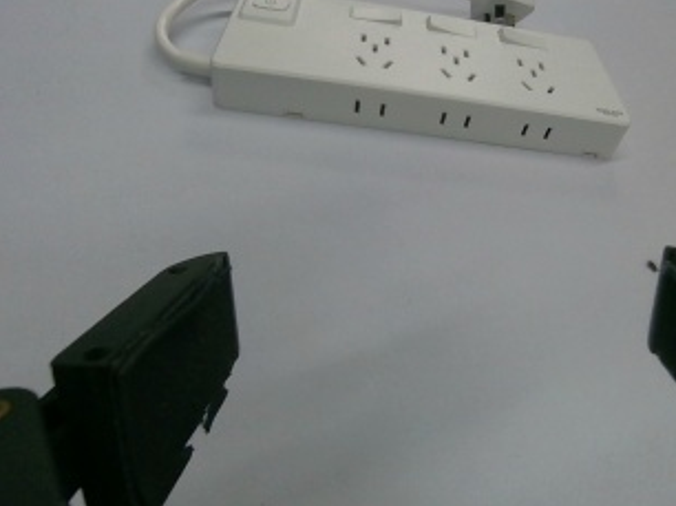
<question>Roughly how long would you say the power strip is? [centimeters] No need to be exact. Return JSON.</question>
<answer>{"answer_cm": 21}</answer>
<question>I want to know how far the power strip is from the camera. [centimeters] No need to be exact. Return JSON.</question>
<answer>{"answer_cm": 24}</answer>
